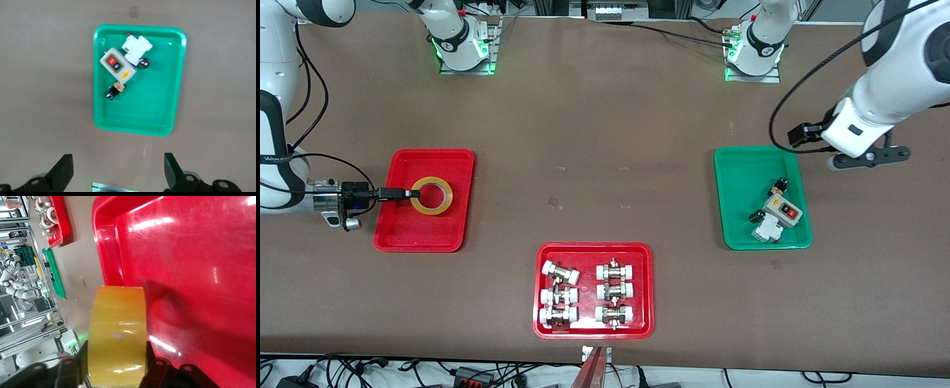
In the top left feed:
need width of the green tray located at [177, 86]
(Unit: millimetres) The green tray located at [177, 86]: about 262 millimetres.
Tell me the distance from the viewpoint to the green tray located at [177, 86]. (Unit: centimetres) Close to 45.6 centimetres.
